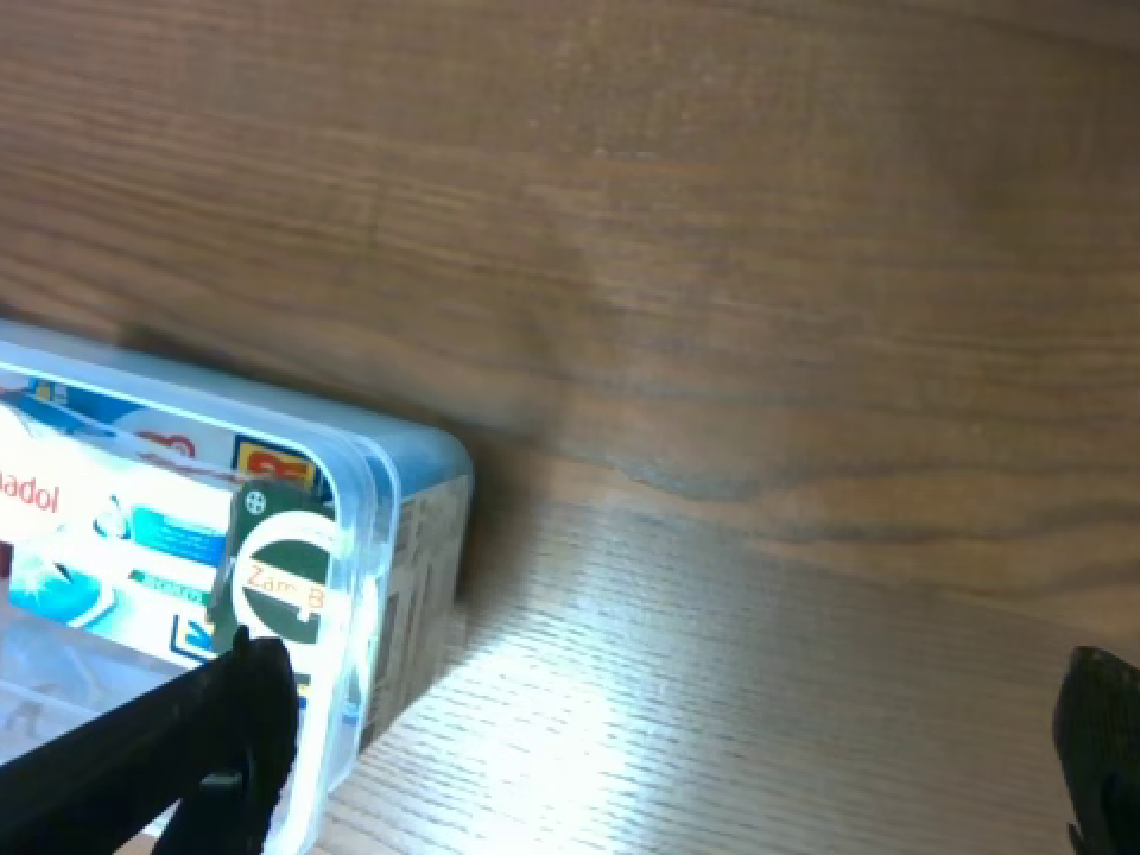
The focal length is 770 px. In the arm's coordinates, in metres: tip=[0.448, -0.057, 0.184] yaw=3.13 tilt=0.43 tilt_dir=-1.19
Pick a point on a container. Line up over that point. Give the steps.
Container: at (60, 628)
Going straight down, the gripper lands at: (767, 499)
Offset right in the image ~ -0.320 m
Offset up in the image ~ -0.069 m
Image right, in the arm's axes = (cos(yaw), sin(yaw)) = (cos(3.13), sin(3.13)) = (-1.000, 0.012)
Image up, in the arm's axes = (-sin(yaw), cos(yaw)) = (-0.012, -1.000)
Move = offset right * image right + offset up * image up = -0.320 * (-1.000, 0.012) + (-0.069) * (-0.012, -1.000) = (0.321, 0.065) m
Goal = tip + move = (0.448, -0.057) + (0.321, 0.065) = (0.769, 0.008) m
Distance to move = sqrt(0.321**2 + 0.065**2) = 0.328 m
Already lined up (within 0.02 m)? 0.328 >= 0.02, so no
